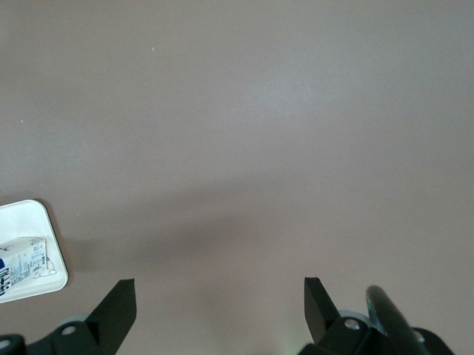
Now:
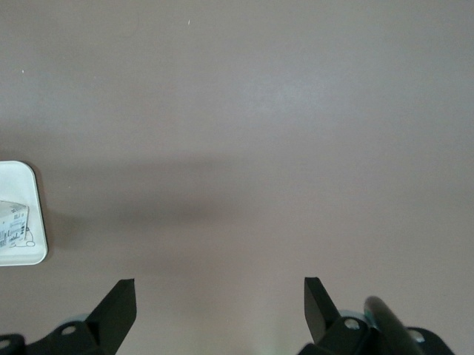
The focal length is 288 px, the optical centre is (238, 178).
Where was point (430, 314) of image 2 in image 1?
[439, 275]
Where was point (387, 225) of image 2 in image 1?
[375, 195]
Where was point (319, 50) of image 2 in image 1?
[273, 47]
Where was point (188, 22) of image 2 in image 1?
[152, 49]
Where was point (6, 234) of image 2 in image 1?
[29, 265]
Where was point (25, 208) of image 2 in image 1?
[43, 240]
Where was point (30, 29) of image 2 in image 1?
[22, 84]
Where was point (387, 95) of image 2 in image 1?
[345, 74]
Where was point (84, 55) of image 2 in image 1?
[69, 96]
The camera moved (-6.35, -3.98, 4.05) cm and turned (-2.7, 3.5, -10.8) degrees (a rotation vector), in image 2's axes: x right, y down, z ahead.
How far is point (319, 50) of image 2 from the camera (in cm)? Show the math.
In image 1: (273, 47)
Lens distortion: small
Corrected for the turn = (273, 47) rotated by (2.7, -3.5, 10.8) degrees = (281, 39)
Parallax in x = 281 - 319 = -38 px
Pixels from centre = 281 - 238 = 43 px
Depth = (focal length * move right - pixels from centre * move ahead) / parallax = (288 * (-6.35) - 43 * 4.05) / (-38) = (-1828.8 - 174.15) / (-38) = -2002.95 / (-38) = 52.7 cm
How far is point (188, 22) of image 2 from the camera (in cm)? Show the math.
In image 1: (152, 49)
Lens distortion: small
Corrected for the turn = (152, 49) rotated by (2.7, -3.5, 10.8) degrees = (159, 14)
Parallax in x = 159 - 188 = -29 px
Pixels from centre = 159 - 238 = -79 px
Depth = (focal length * move right - pixels from centre * move ahead) / parallax = (288 * (-6.35) - (-79) * 4.05) / (-29) = (-1828.8 - (-319.95)) / (-29) = -1508.85 / (-29) = 52.0 cm
